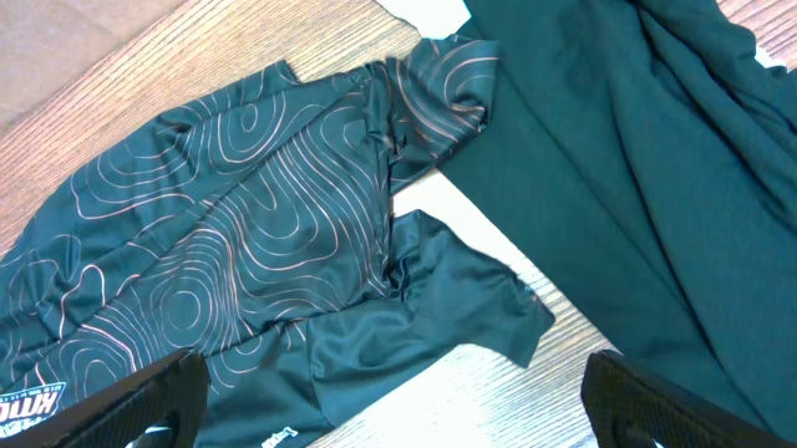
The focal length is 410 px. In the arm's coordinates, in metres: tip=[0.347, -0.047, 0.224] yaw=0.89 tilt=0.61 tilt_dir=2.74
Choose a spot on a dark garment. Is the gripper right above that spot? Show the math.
Dark garment: pixel (627, 169)
Going straight down, the gripper lands at: (451, 311)
Error right in the picture ≈ 0.128 m
Error up in the picture ≈ 0.102 m
Picture right, in the arm's axes = (cos(yaw), sin(yaw)) = (cos(0.89), sin(0.89)) = (0.629, 0.777)
Picture up, in the arm's axes = (-sin(yaw), cos(yaw)) = (-0.777, 0.629)
Move = error right · picture right + error up · picture up = 0.128 · (0.629, 0.777) + 0.102 · (-0.777, 0.629) = (0.001, 0.164) m
Goal = tip + move = (0.347, -0.047) + (0.001, 0.164) = (0.348, 0.117) m
Distance to move = √(0.001² + 0.164²) = 0.164 m
Lined up (within 0.02 m)? 0.164 ≥ 0.02, so no
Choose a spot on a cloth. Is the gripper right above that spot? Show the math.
Cloth: pixel (217, 243)
Going straight down, the gripper lands at: (451, 311)
Error right in the picture ≈ -0.216 m
Error up in the picture ≈ 0.057 m
Picture right, in the arm's axes = (cos(yaw), sin(yaw)) = (cos(0.89), sin(0.89)) = (0.629, 0.777)
Picture up, in the arm's axes = (-sin(yaw), cos(yaw)) = (-0.777, 0.629)
Move = error right · picture right + error up · picture up = -0.216 · (0.629, 0.777) + 0.057 · (-0.777, 0.629) = (-0.180, -0.132) m
Goal = tip + move = (0.347, -0.047) + (-0.180, -0.132) = (0.167, -0.179) m
Distance to move = √((-0.180)² + (-0.132)²) = 0.223 m
Lined up (within 0.02 m)? 0.223 ≥ 0.02, so no
